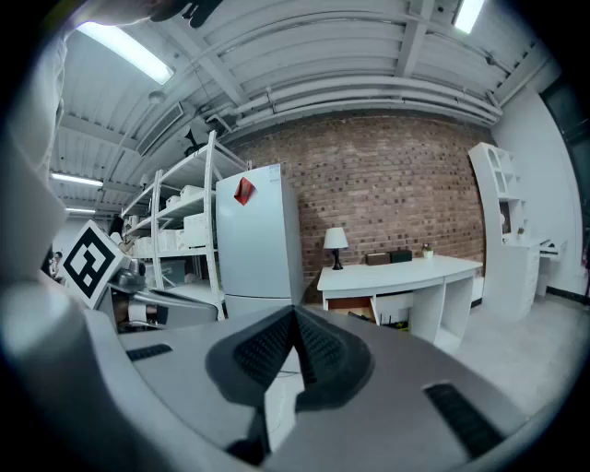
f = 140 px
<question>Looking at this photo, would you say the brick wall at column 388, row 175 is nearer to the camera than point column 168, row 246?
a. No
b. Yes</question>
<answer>a</answer>
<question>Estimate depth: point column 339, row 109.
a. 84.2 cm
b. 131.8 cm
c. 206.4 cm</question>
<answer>b</answer>
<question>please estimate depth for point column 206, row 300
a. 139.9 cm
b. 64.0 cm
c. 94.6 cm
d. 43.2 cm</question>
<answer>c</answer>
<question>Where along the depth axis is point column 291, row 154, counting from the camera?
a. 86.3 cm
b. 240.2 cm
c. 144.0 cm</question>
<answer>c</answer>
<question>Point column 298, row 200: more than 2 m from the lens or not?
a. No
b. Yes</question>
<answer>a</answer>
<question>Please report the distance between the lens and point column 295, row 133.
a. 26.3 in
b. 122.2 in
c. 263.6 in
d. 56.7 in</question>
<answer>d</answer>
